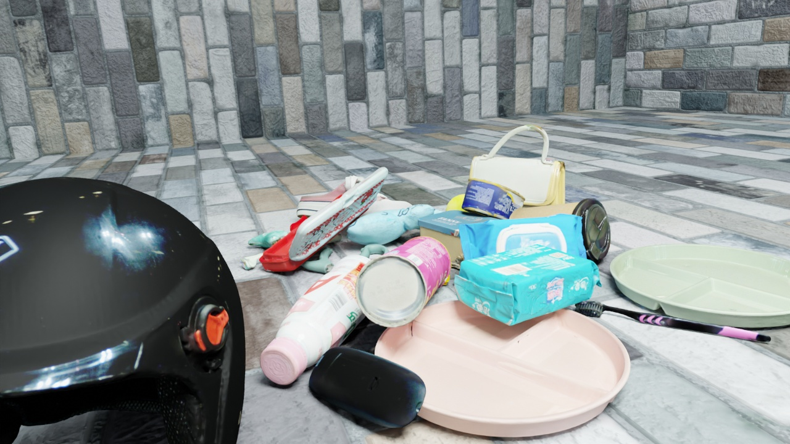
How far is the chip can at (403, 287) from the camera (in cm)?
62.8
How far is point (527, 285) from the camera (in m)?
0.580
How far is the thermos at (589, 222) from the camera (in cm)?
82.7
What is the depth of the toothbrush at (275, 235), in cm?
90.5
